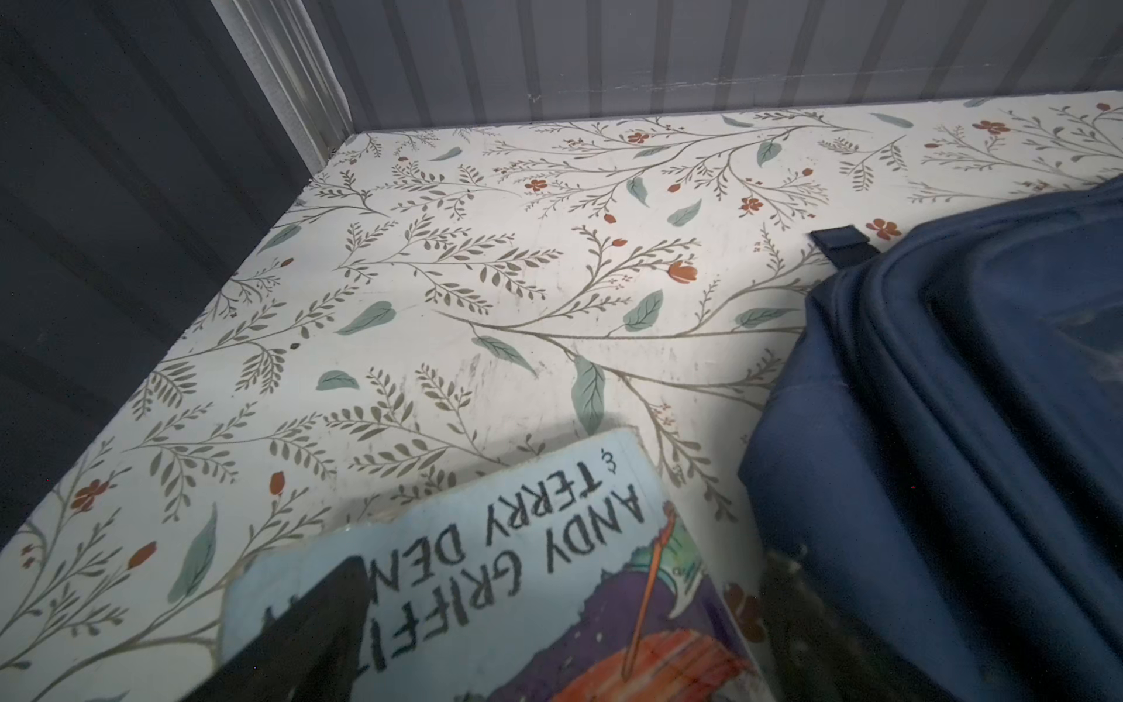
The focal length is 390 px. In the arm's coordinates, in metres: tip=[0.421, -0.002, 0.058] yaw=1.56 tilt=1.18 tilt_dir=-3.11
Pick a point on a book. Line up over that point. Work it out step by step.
Book: at (544, 591)
Spot straight below the gripper: (565, 597)
Error right in the picture ≈ -0.006 m
Error up in the picture ≈ 0.001 m
Picture right, in the arm's axes = (cos(yaw), sin(yaw)) = (cos(1.56), sin(1.56)) = (0.011, 1.000)
Picture up, in the arm's axes = (-sin(yaw), cos(yaw)) = (-1.000, 0.011)
Move = error right × picture right + error up × picture up = -0.006 × (0.011, 1.000) + 0.001 × (-1.000, 0.011) = (-0.001, -0.006) m
Target = tip + move = (0.421, -0.002) + (-0.001, -0.006) = (0.420, -0.008) m
Distance to move = √((-0.001)² + (-0.006)²) = 0.006 m
Already lined up (within 0.02 m)? 0.006 < 0.02, so yes
